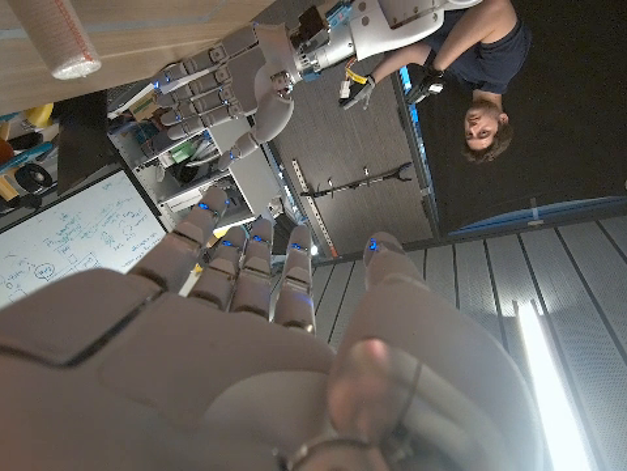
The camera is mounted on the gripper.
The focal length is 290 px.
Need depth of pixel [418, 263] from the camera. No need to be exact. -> 199cm
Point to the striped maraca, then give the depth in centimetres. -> no striped maraca in view
